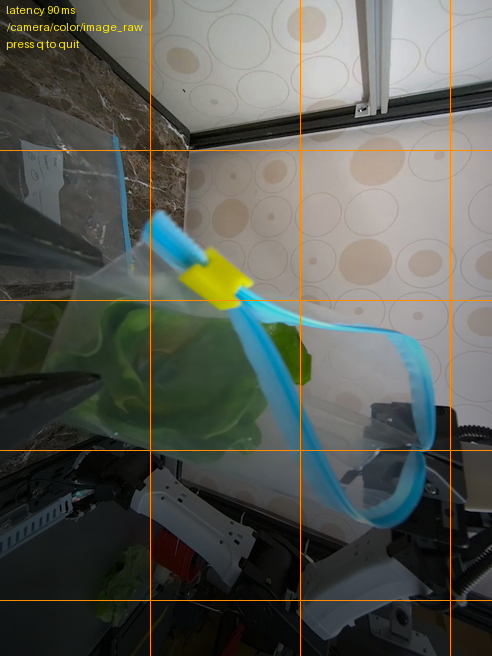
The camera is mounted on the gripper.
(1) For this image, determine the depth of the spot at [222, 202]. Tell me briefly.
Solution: Estimated at 75.5 cm.
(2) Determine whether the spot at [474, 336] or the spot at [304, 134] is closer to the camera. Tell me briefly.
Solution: That's the spot at [474, 336].
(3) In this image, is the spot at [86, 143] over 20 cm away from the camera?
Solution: Yes
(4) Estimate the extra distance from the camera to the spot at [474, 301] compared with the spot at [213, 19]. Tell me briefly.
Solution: Roughly 12.5 cm.
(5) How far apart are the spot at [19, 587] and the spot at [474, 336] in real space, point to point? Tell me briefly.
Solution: Estimated: 89.8 cm.
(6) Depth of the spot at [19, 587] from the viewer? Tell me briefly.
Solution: Roughly 47.4 cm from the viewpoint.
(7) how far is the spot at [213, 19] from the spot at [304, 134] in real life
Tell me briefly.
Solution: They're about 29.4 cm apart.
